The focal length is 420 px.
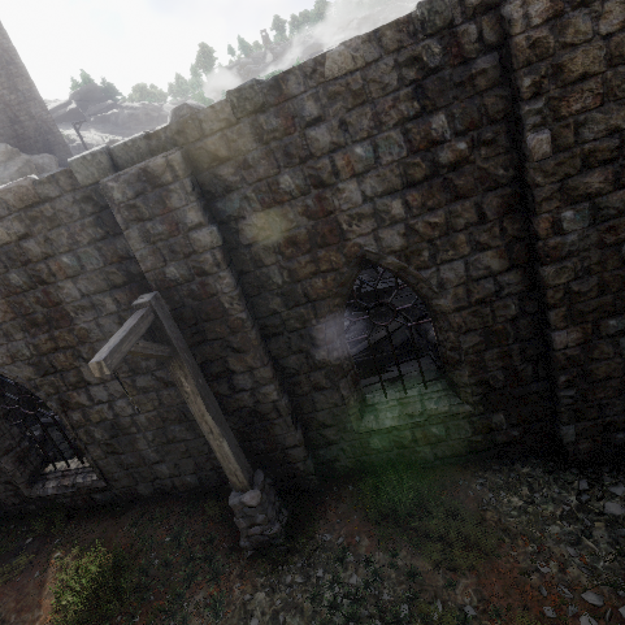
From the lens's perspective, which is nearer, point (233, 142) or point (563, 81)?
point (563, 81)

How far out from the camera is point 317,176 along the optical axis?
565 centimetres

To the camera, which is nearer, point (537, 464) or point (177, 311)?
point (177, 311)

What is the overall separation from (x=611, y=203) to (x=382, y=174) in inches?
113

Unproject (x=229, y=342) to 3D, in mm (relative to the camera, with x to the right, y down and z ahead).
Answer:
(-1355, 454, 6770)

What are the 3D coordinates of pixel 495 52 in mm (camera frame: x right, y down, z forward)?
(2198, -3133, 4779)

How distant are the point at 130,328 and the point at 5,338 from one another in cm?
430

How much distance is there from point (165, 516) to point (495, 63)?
9576 mm

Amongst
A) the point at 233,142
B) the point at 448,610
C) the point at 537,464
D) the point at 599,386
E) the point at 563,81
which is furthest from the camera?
the point at 537,464

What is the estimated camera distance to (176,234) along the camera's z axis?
5.92 meters

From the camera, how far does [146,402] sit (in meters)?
7.93

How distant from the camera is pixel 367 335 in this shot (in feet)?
23.8

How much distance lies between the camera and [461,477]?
770 cm

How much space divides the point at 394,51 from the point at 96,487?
975cm

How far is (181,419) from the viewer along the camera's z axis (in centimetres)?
807

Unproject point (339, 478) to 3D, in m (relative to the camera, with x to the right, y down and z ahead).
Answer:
(0.51, 3.15, 8.37)

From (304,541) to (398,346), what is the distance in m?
5.25

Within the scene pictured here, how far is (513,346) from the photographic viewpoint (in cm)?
670

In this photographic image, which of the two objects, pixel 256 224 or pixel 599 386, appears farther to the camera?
pixel 599 386

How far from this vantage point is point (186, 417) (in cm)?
805

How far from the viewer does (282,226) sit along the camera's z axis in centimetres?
609

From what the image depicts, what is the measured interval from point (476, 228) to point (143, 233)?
479cm

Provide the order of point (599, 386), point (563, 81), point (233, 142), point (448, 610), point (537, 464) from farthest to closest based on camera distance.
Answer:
1. point (537, 464)
2. point (599, 386)
3. point (448, 610)
4. point (233, 142)
5. point (563, 81)
